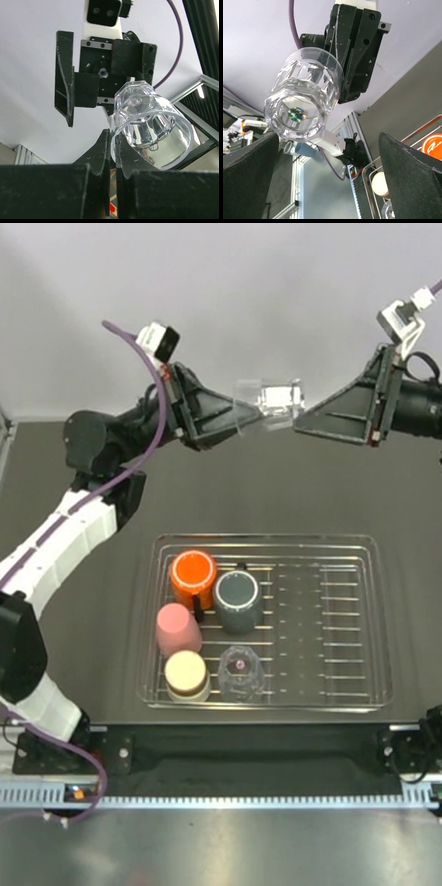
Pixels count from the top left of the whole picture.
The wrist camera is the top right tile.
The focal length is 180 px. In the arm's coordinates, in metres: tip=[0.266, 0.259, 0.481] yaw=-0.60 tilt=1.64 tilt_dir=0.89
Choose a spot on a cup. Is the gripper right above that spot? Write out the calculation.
Cup: pixel (303, 98)
Spot straight below the gripper: (328, 135)
Gap right in the image ≈ 0.016 m (as if seen from straight overhead; perspective puts the point's pixel left of the landing spot)
Gap up in the image ≈ 0.001 m
Image right, in the arm's axes = (cos(yaw), sin(yaw)) = (cos(-0.60), sin(-0.60)) = (0.825, -0.565)
Image up, in the arm's axes = (-sin(yaw), cos(yaw)) = (0.565, 0.825)
Move = gap right · image right + gap up · image up = 0.016 · (0.825, -0.565) + 0.001 · (0.565, 0.825) = (0.014, -0.008) m
Goal = tip + move = (0.266, 0.259) + (0.014, -0.008) = (0.280, 0.251) m
Length of the move = √(0.014² + (-0.008)²) = 0.016 m
Lined up (within 0.02 m)? 0.016 < 0.02, so yes
